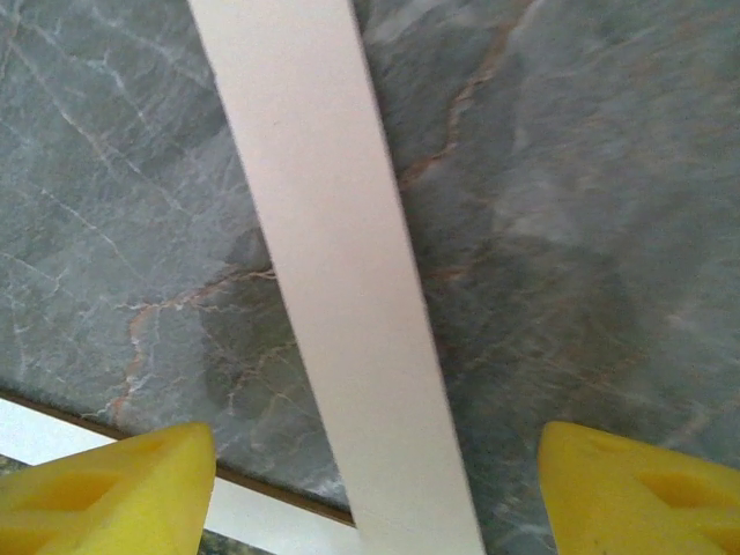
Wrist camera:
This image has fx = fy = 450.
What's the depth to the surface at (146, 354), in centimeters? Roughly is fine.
About 10 centimeters.

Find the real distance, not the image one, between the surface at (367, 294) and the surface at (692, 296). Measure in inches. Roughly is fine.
Somewhere around 2 inches.

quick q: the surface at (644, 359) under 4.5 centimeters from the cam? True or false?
false

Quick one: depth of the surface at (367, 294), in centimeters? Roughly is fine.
I'd say 8 centimeters.

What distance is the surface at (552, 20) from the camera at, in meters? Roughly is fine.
Depth: 0.07 meters.

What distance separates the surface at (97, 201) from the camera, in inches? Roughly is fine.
The camera is 3 inches from the surface at (97, 201).

